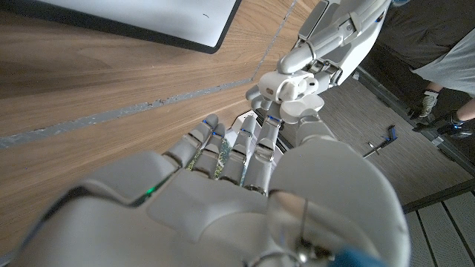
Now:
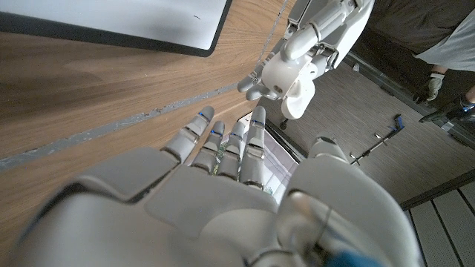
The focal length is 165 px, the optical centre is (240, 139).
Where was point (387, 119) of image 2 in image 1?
[381, 128]
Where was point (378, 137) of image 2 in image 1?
[372, 146]
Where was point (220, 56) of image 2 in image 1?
[224, 54]
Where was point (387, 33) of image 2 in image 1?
[388, 45]
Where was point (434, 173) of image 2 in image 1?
[421, 184]
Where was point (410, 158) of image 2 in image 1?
[399, 168]
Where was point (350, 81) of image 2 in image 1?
[349, 88]
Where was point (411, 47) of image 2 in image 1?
[409, 61]
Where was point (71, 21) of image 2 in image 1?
[89, 11]
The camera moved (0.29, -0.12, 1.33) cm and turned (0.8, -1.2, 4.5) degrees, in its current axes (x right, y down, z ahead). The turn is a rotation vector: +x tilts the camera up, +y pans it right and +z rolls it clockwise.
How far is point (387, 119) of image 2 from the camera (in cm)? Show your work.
Same point in image 1: (381, 128)
Lens distortion: small
Without the rotation = (381, 128) rotated by (-0.8, 1.2, -4.5) degrees = (386, 119)
Parallax in x = 386 − 387 = -1 px, too small to triangulate
Estimated depth ≈ 151.9 cm
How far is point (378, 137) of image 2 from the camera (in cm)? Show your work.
Same point in image 1: (372, 146)
Lens distortion: small
Without the rotation = (372, 146) rotated by (-0.8, 1.2, -4.5) degrees = (378, 138)
Parallax in y = 138 − 137 = 1 px, too small to triangulate
Estimated depth ≈ 161.1 cm
